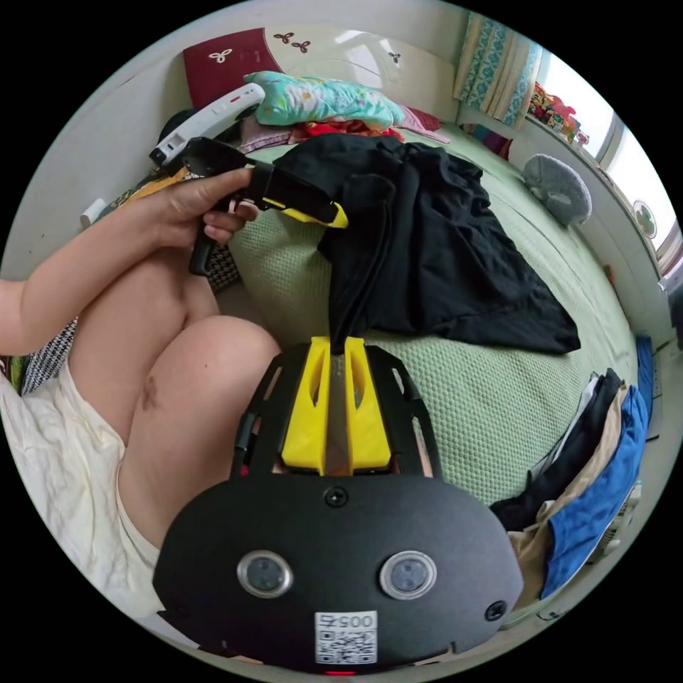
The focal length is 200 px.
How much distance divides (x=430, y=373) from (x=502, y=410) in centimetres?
10.3

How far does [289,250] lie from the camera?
9.68 inches

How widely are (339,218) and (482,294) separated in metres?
0.20

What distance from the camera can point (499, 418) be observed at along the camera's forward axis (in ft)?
0.55

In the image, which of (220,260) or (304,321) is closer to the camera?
(304,321)

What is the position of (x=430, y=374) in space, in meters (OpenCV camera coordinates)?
(0.086, 0.029, 0.183)

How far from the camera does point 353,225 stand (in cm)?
21.0

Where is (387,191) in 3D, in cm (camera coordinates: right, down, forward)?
(5.7, -20.0, 20.9)

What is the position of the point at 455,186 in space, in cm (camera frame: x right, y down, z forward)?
(17.0, -23.9, 21.4)

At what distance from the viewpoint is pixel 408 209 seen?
0.21 m

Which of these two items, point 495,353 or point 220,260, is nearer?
point 495,353

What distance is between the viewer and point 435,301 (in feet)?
0.64

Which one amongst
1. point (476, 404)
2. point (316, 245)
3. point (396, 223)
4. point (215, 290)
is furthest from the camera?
point (215, 290)

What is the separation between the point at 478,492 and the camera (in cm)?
14.2

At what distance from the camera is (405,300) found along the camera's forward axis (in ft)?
0.66

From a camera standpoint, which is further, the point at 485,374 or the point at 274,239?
the point at 274,239

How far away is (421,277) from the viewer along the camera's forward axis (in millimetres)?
201

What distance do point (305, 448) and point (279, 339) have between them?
0.21m

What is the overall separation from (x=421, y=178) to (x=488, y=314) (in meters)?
0.22

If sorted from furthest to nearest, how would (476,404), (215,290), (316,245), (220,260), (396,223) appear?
(215,290) > (220,260) > (316,245) > (396,223) > (476,404)

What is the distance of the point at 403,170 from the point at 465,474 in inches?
14.91

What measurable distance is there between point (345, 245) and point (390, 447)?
8.14 inches

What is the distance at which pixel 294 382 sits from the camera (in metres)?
0.09
